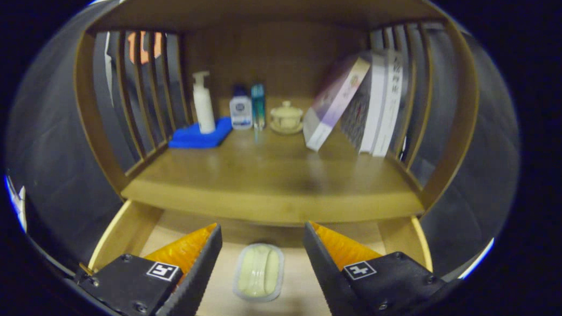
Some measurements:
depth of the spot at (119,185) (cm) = 22.4
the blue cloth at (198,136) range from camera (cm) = 39.1
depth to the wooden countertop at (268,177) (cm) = 29.8
